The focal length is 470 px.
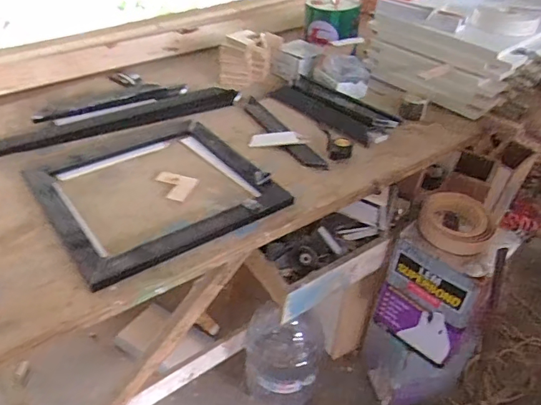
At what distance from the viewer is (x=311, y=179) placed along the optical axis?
1076 millimetres

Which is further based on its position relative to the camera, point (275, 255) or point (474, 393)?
point (474, 393)

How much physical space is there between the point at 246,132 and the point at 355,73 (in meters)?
0.424

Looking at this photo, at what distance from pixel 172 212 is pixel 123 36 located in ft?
2.683

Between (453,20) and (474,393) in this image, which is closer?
(453,20)

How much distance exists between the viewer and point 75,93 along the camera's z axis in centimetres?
139.9

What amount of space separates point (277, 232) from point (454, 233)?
44.6 centimetres

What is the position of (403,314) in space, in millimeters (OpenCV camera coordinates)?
(349, 294, 1237)

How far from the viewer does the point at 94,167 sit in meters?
1.125

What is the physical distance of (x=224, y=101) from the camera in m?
1.354

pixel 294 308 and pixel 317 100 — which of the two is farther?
pixel 317 100

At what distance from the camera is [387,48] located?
55.86 inches

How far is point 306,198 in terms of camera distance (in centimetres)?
102.5

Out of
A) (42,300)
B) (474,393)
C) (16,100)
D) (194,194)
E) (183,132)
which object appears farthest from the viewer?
(474,393)

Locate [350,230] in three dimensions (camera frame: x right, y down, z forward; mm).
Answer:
(202, 71, 1184)

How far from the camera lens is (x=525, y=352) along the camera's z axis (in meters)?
1.548

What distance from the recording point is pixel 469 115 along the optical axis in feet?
4.175

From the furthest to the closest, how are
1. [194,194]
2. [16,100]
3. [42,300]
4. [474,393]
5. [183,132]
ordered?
[474,393], [16,100], [183,132], [194,194], [42,300]

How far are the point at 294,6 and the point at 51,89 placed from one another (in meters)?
0.831

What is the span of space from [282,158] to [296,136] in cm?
9.3

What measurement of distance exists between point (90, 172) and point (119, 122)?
0.590ft

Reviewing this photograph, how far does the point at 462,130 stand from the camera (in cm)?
125.9

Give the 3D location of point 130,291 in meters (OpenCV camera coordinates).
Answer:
(-0.239, 0.153, 0.799)
